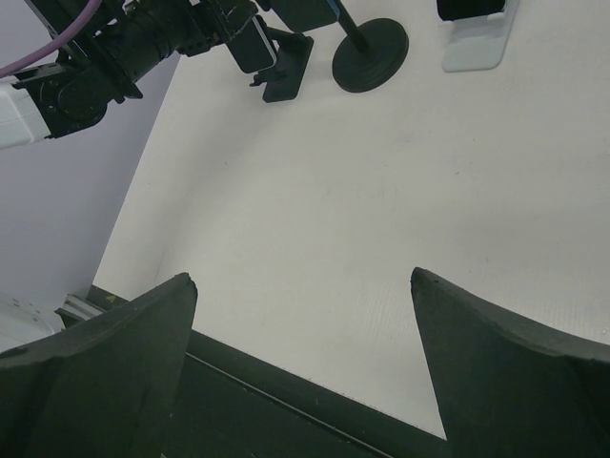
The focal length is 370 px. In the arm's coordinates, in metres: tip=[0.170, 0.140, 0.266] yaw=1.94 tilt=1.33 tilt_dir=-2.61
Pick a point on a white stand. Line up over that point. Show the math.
White stand: at (477, 42)
Going straight down, the gripper lands at: (453, 342)
Error right in the image ≈ 0.080 m
Error up in the image ≈ 0.332 m
Image right, in the arm's axes = (cos(yaw), sin(yaw)) = (cos(1.94), sin(1.94)) = (-0.361, 0.933)
Image up, in the arm's axes = (-sin(yaw), cos(yaw)) = (-0.933, -0.361)
Move = error right × image right + error up × image up = 0.080 × (-0.361, 0.933) + 0.332 × (-0.933, -0.361) = (-0.339, -0.045) m
Goal = tip + move = (0.170, 0.140) + (-0.339, -0.045) = (-0.169, 0.095) m
Distance to move = √((-0.339)² + (-0.045)²) = 0.342 m
Lined up to begin with (within 0.02 m)? 0.342 ≥ 0.02, so no
